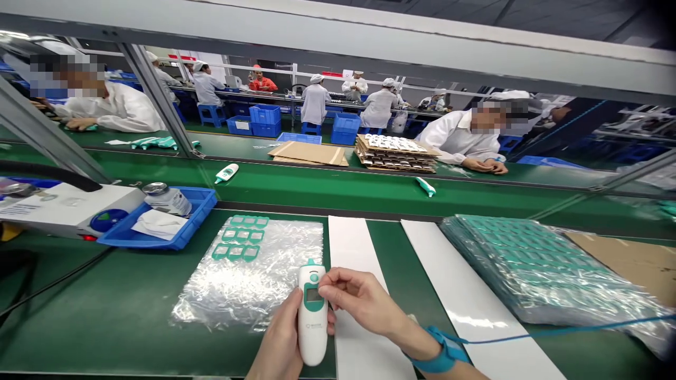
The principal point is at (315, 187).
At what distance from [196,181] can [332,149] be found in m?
0.800

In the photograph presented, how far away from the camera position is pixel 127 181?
1377 millimetres

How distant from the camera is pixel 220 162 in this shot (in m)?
0.768

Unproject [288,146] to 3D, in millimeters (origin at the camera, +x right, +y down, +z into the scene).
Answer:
(-143, -288, 870)

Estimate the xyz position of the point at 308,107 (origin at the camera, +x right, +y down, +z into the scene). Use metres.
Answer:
(-0.124, -1.880, 2.903)

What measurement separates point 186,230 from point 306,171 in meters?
0.468

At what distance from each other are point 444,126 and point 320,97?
2.413 meters

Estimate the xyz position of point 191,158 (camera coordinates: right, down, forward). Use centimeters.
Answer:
(-55.6, -17.6, 73.8)

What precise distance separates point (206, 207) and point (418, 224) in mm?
605

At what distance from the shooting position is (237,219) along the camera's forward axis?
0.414 m

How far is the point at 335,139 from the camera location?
2.981 meters

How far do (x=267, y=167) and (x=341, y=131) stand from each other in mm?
2502

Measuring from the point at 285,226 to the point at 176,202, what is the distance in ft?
0.895

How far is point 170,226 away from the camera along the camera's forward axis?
388mm

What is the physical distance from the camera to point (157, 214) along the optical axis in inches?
15.35

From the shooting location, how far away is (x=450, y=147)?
112.3cm

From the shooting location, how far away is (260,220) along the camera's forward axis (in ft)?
1.380

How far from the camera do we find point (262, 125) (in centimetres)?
279.9
